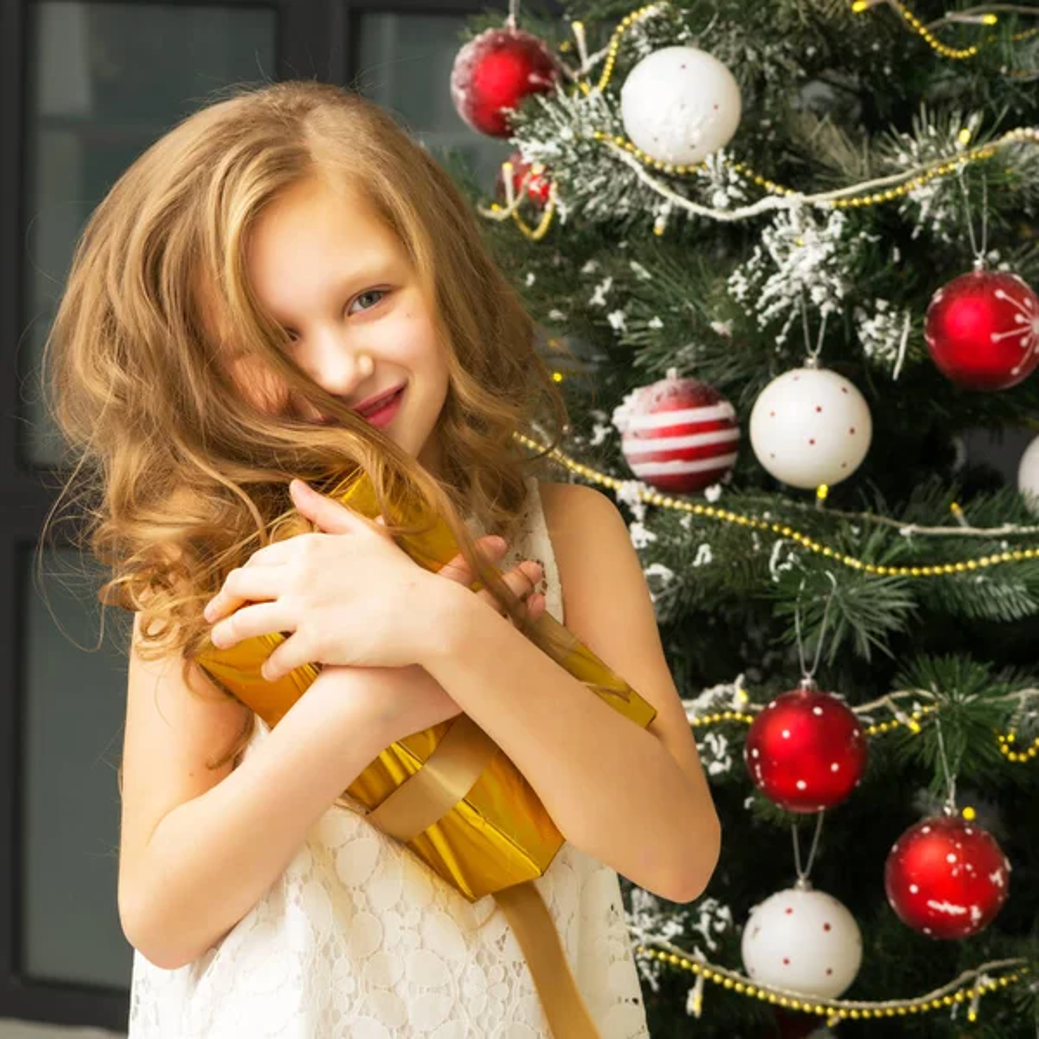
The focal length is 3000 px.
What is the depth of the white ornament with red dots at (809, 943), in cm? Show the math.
Endpoints: (740, 946), (863, 945)
True size ≈ 8.6 cm
Size in pixels = √((863 − 740)² + (946 − 945)²) = 123 px
Depth = focal length × true size / size in pixels = 3000 × 8.6 / 123 = 209.8 cm
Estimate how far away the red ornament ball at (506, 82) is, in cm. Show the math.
Endpoints: (538, 38), (462, 119)
True size ≈ 8.2 cm
Size in pixels = √((538 − 462)² + (119 − 38)²) = 111 px
Depth = focal length × true size / size in pixels = 3000 × 8.2 / 111 = 221.6 cm
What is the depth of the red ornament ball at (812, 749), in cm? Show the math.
Endpoints: (805, 686), (805, 813)
True size ≈ 8.7 cm
Size in pixels = 813 − 686 = 127 px
Depth = focal length × true size / size in pixels = 3000 × 8.7 / 127 = 205.5 cm
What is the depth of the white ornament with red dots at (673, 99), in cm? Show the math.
Endpoints: (620, 106), (742, 106)
True size ≈ 8.3 cm
Size in pixels = 742 − 620 = 122 px
Depth = focal length × true size / size in pixels = 3000 × 8.3 / 122 = 204.1 cm
